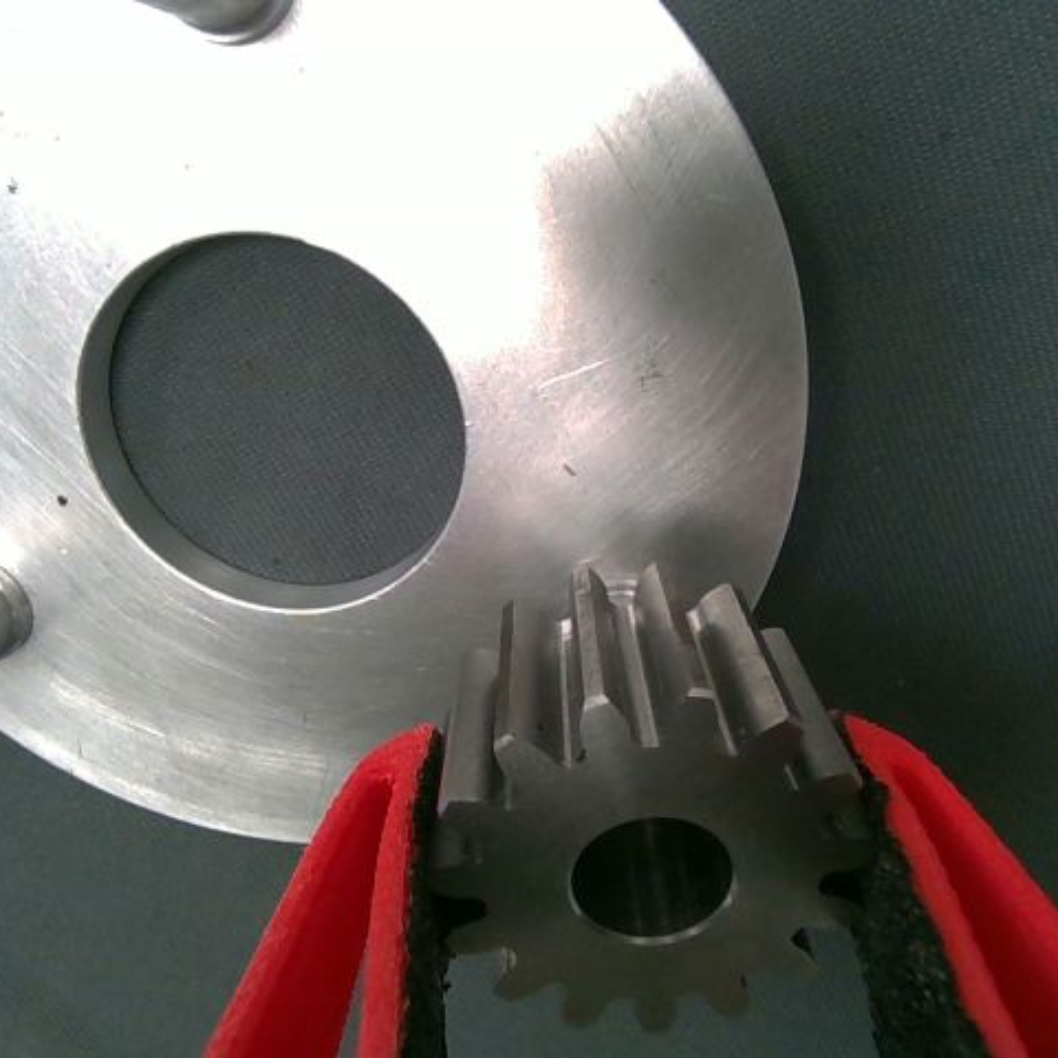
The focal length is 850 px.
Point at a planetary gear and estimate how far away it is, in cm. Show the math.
Pixel: (651, 849)
Endpoints: (442, 780), (855, 814)
Span in pixels = sqrt((855 - 442)**2 + (814 - 780)**2) = 414 px
Real span ~ 3.9 cm
Distance from the camera = focal length * real span / span in pixels = 850 * 3.9 / 414 = 8.0 cm
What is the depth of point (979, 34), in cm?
9.5
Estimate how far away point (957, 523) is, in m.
0.119
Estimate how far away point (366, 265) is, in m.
0.100
